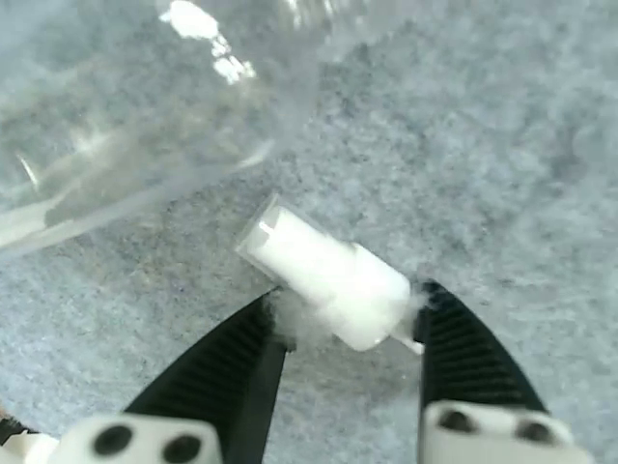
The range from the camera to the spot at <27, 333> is 0.165 metres.
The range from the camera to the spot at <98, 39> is 0.100 metres.
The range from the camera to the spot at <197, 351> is 0.099 metres.
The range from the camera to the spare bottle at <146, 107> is 0.107 metres.
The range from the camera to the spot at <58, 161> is 0.120 metres.
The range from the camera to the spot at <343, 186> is 0.107 metres.
